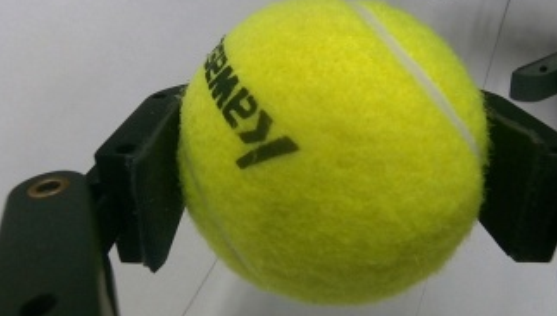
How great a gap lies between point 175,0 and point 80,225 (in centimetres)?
22.1

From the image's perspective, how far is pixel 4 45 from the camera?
0.215m

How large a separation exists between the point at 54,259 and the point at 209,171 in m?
0.026

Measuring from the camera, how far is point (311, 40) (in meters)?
0.053

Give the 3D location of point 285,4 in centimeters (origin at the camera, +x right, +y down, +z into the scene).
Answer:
(0.1, -2.6, 6.2)

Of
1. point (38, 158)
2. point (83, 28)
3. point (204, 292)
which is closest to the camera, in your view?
point (204, 292)

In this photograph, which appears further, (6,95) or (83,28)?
(83,28)

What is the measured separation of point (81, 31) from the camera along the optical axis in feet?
0.741

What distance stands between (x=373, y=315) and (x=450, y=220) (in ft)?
0.423

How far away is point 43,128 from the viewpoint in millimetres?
193

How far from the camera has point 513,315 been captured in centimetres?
17.4

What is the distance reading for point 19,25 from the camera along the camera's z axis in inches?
8.79

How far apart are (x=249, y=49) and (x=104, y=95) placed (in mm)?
176

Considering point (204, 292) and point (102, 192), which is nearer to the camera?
point (102, 192)

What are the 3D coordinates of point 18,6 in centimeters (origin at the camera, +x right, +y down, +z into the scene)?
(-15.8, -9.2, 23.0)

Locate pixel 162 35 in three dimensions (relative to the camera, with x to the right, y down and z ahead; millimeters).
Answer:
(-71, -76, 232)

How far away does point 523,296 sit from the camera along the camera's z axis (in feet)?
0.587

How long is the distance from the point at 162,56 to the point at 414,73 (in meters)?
0.199

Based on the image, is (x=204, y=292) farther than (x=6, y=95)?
No

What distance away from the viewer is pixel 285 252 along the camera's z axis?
56 millimetres

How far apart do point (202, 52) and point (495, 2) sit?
0.791 feet

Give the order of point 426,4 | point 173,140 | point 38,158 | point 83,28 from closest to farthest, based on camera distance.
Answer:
1. point 173,140
2. point 38,158
3. point 83,28
4. point 426,4

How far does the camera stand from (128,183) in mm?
73
